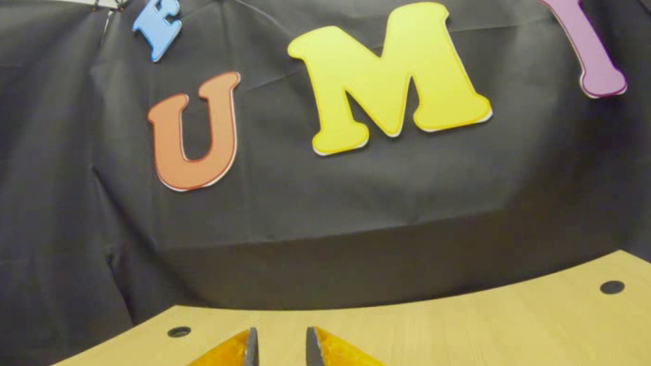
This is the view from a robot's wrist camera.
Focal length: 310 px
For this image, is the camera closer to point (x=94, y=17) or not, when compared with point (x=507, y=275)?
Nope
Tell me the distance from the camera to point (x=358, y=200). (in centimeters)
56.9
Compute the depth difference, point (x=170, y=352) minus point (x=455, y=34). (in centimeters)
-10.3
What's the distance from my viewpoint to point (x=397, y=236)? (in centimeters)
53.6
